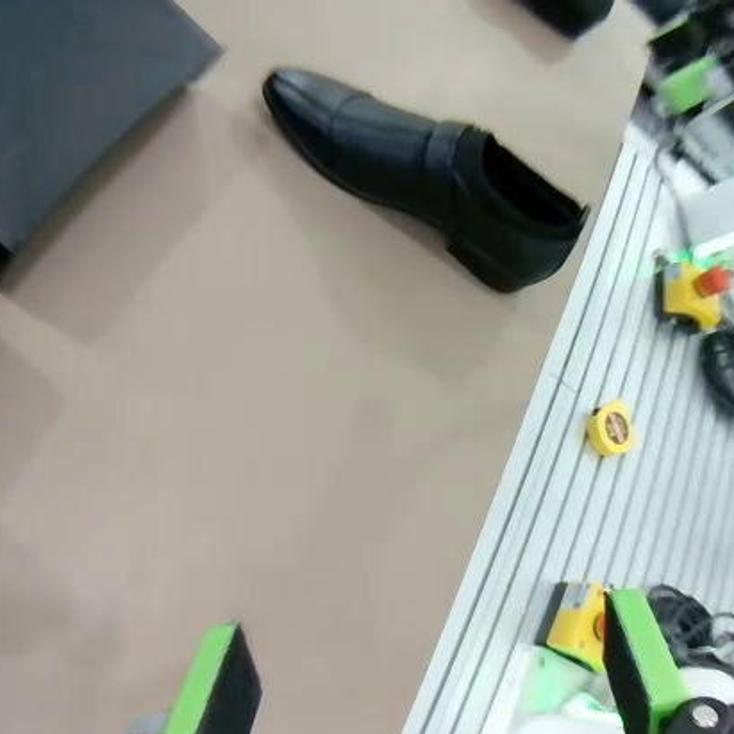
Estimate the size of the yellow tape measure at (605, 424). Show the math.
Real size ≈ 6.0 cm
Opposite edges: (597, 407), (620, 454)
Apparent size = √((620 − 597)² + (454 − 407)²) = 52 px
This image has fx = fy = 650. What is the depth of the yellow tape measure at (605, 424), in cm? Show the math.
Distance = focal length × real size / apparent size = 650 × 6.0 / 52 = 75.0 cm
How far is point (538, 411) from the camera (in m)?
0.710
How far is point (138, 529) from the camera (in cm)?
35.8
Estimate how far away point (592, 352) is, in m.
0.770
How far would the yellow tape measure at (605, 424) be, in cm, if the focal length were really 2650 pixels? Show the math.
Distance = focal length × real size / apparent size = 2650 × 6.0 / 52 = 305.8 cm
